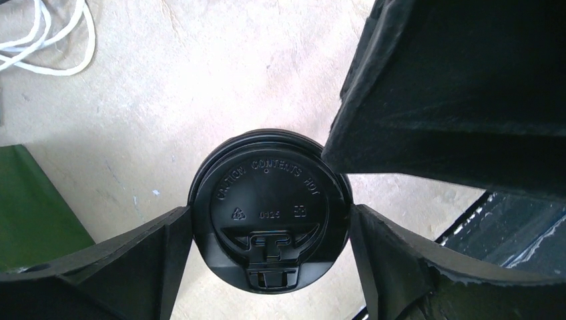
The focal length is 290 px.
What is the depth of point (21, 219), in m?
0.220
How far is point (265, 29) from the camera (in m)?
0.238
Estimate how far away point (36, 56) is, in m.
0.241
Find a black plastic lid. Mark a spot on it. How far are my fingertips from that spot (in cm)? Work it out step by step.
Where the fingertips would meet: at (272, 211), depth: about 14.8 cm
Black plastic lid: at (269, 199), depth: about 14.1 cm
Forward = object depth - fingertip depth = 14.1 - 14.8 = -0.7 cm
Right of the fingertips: about -0.1 cm
Down from the fingertips: about -0.7 cm
Straight-line distance = sqrt(forward^2 + right^2 + down^2) = sqrt((-0.7)^2 + (-0.1)^2 + (-0.7)^2) = 1.0 cm
